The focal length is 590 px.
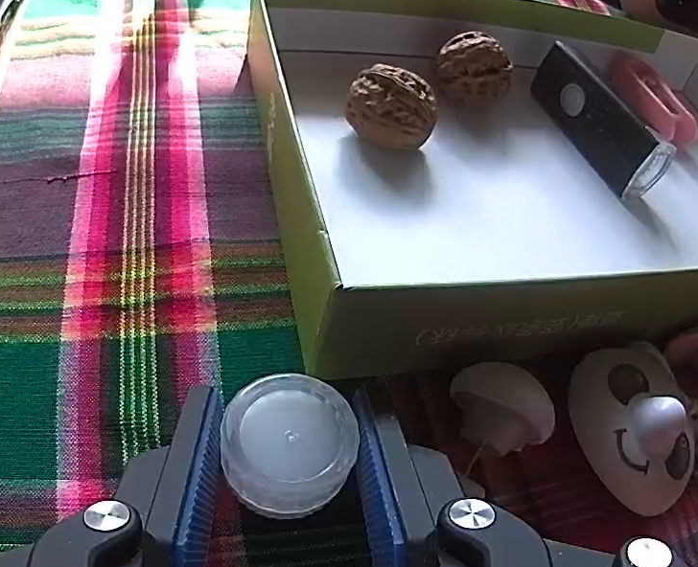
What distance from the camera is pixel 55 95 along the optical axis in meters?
0.187

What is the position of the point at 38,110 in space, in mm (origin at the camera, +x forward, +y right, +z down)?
(179, -107, -60)

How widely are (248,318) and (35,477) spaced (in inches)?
2.56

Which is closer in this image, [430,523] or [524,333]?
[430,523]

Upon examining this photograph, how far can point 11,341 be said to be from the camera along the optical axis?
128 millimetres

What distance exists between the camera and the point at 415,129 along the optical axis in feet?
0.595

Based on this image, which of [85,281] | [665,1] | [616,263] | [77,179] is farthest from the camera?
[665,1]

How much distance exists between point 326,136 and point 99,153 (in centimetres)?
7.4

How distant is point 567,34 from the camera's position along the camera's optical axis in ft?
0.788

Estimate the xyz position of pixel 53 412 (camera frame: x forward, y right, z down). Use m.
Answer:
(0.121, -0.067, 0.030)

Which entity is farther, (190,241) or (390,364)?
(190,241)

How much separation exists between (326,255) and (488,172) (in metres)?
0.104

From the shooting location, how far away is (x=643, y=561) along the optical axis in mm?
68

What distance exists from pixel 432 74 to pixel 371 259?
10.6 centimetres

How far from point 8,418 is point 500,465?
116mm

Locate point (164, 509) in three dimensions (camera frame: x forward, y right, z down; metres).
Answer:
(0.079, -0.026, 0.033)

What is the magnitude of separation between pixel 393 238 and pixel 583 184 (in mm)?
87

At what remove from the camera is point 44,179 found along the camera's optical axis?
0.527 ft

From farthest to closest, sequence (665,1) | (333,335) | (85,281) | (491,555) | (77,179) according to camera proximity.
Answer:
(665,1)
(77,179)
(85,281)
(333,335)
(491,555)

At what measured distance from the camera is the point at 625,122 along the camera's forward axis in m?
0.196

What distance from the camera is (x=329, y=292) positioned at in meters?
0.113

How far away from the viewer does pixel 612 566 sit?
0.239 feet

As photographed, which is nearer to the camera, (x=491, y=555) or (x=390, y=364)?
(x=491, y=555)
